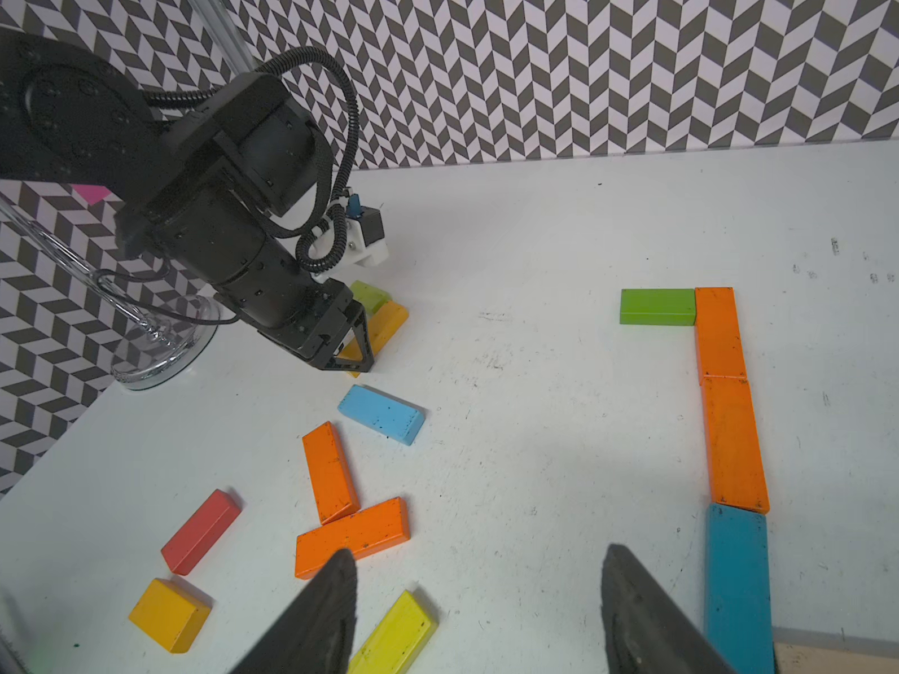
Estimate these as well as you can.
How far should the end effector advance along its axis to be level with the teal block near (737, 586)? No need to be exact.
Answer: ~7 cm
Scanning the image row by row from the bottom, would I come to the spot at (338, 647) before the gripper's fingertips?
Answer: Yes
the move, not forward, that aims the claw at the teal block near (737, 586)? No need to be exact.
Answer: 15 cm right; 11 cm down
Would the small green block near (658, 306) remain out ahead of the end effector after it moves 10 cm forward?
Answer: Yes
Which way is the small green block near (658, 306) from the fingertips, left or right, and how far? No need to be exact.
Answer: 17 cm right
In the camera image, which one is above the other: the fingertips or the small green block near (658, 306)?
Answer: The small green block near (658, 306)
